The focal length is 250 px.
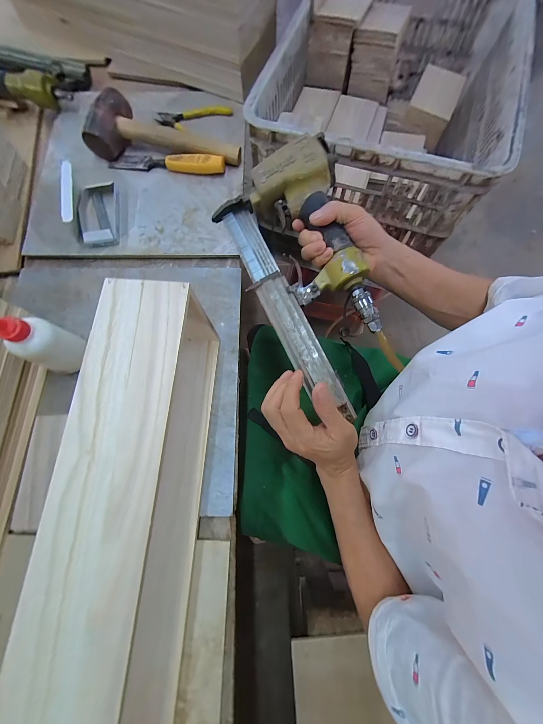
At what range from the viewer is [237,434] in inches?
15.30

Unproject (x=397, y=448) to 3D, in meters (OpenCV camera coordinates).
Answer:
(0.118, 0.081, 0.233)

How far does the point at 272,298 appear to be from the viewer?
12.15 inches

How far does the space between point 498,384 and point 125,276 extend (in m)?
0.539

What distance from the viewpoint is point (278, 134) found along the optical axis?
15.65 inches

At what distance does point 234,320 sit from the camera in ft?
1.397

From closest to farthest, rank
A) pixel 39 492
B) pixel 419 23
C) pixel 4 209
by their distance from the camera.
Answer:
1. pixel 39 492
2. pixel 4 209
3. pixel 419 23

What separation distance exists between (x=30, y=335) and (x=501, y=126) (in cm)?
77.0

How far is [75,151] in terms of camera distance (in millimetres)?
508

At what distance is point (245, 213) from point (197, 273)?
0.501 feet

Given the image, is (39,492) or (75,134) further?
(75,134)

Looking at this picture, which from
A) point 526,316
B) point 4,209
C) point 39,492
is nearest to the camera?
point 526,316

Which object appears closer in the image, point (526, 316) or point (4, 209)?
point (526, 316)

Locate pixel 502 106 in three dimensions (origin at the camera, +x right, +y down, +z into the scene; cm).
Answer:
(39.8, -44.2, 43.1)

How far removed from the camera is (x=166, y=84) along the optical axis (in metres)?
0.547

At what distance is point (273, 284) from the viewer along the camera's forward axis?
31.1 cm

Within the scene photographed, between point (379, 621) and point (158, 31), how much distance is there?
967 mm

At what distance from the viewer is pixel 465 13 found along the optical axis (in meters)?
0.564

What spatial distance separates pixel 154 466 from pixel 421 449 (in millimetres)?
231

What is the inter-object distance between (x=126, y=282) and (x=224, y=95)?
558 mm

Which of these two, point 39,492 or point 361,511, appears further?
point 39,492

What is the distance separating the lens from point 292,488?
42.1 centimetres

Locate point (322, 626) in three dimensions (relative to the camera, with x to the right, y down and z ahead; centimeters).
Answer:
(10.6, 55.1, 51.8)
